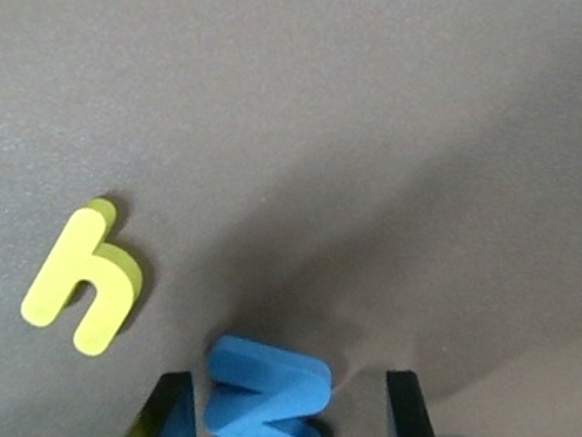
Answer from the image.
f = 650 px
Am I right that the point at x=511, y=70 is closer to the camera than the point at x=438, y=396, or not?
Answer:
yes
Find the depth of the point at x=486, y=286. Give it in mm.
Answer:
162
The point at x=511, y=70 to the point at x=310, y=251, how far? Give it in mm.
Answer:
65
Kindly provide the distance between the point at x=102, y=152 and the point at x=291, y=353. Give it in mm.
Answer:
69
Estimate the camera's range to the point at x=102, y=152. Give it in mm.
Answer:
157
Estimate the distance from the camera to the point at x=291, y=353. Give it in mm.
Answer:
168
